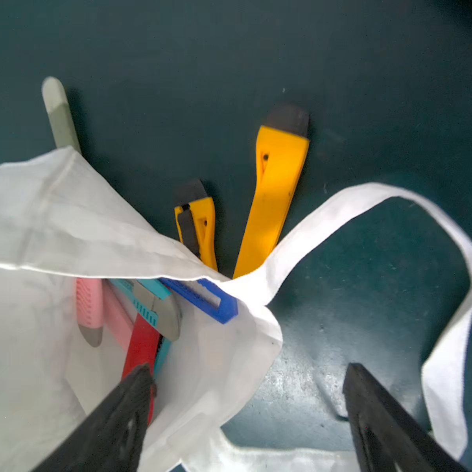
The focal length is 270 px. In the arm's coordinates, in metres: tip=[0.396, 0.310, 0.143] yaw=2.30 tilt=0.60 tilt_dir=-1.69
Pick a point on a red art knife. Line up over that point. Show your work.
Red art knife: pixel (141, 348)
Where the gripper would land: (307, 297)
Error right in the image: about -0.142 m
Error up in the image: about -0.050 m
Image right, in the arm's axes = (cos(yaw), sin(yaw)) = (cos(2.30), sin(2.30)) = (-0.666, 0.746)
Image up, in the arm's axes = (-sin(yaw), cos(yaw)) = (-0.746, -0.666)
Move = error right * image right + error up * image up = -0.142 * (-0.666, 0.746) + (-0.050) * (-0.746, -0.666) = (0.132, -0.073) m
Goal = tip + move = (0.396, 0.310) + (0.132, -0.073) = (0.528, 0.237) m
Distance to move = sqrt(0.132^2 + (-0.073)^2) = 0.151 m
Lined up to begin with (within 0.02 m)? 0.151 >= 0.02, so no
